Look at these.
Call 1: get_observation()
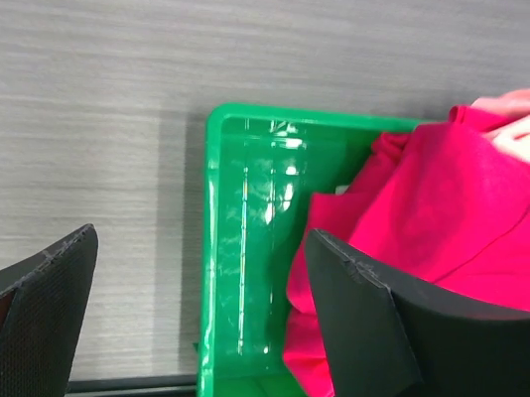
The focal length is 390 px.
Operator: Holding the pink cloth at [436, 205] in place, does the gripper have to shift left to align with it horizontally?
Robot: No
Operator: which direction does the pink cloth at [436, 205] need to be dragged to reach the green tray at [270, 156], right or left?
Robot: Left
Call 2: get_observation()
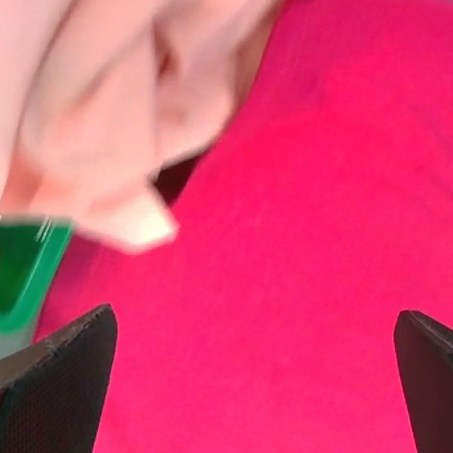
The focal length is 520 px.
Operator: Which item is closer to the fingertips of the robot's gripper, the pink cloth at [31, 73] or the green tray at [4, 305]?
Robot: The pink cloth
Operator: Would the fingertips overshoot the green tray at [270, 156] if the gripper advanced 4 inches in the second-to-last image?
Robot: No
